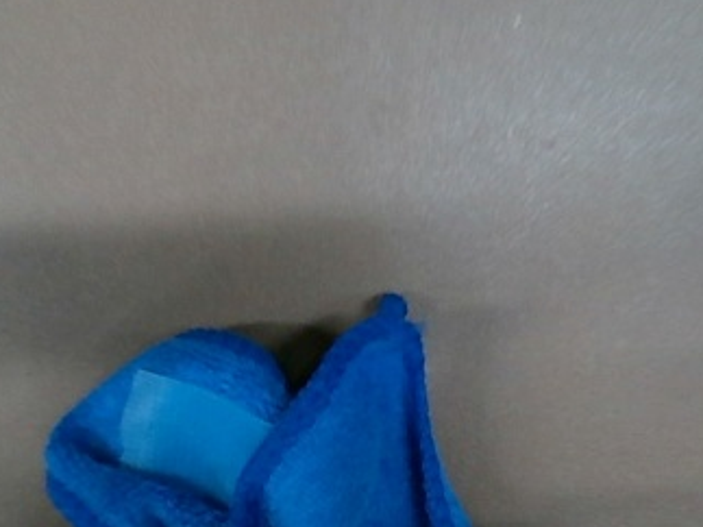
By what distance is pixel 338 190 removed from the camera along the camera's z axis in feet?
0.56

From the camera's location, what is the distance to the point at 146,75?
0.17m

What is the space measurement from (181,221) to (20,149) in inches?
1.42

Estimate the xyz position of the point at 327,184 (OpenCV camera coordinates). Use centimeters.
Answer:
(-0.5, -1.6, 17.2)

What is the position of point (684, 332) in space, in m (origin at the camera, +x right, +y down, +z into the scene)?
(0.069, 0.014, 0.174)

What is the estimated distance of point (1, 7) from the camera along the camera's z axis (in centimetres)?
17.0

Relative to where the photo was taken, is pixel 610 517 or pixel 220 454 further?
pixel 610 517

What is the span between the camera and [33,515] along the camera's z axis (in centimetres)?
17.8

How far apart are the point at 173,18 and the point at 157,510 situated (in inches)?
3.76

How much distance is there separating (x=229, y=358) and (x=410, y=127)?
0.193 ft

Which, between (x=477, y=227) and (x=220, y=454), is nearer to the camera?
(x=220, y=454)

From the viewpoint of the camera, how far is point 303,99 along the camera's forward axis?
17.1 cm

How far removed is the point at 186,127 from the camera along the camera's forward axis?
17.1cm

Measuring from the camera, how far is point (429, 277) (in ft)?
0.57

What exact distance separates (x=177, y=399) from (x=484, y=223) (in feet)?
0.23

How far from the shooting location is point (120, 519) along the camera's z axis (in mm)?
147

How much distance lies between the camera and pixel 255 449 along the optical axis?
0.479ft

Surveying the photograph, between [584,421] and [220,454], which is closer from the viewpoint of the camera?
[220,454]

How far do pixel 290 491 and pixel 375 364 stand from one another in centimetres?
2.7

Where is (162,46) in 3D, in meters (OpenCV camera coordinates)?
(-0.038, -0.044, 0.170)

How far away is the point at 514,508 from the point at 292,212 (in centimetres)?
7.8
